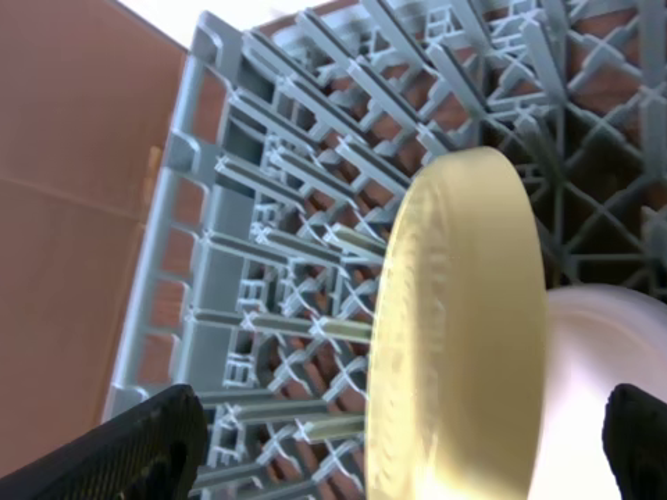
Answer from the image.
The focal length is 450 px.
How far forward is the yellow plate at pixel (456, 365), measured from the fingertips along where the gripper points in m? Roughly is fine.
Roughly 0.03 m.
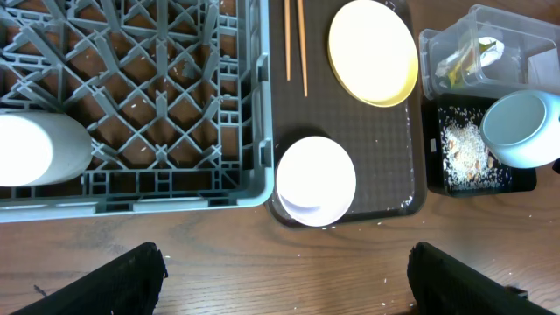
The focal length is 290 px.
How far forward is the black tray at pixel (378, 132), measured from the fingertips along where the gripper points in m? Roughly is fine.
Roughly 0.38 m.
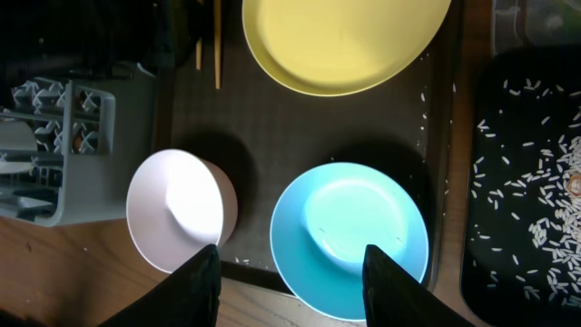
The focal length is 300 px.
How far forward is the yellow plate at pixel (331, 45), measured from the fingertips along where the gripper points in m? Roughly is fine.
Roughly 0.22 m.
